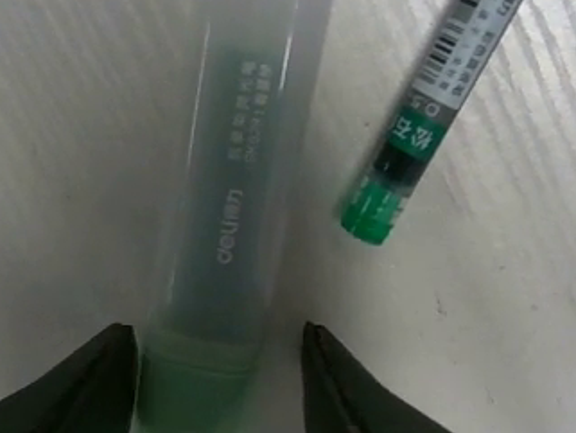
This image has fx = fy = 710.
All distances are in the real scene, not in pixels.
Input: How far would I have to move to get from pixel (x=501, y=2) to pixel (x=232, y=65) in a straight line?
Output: Close to 4.7 cm.
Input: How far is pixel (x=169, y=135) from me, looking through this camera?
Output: Pixel (x=169, y=135) sits about 13.7 cm away.
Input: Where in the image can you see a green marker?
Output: (x=246, y=180)
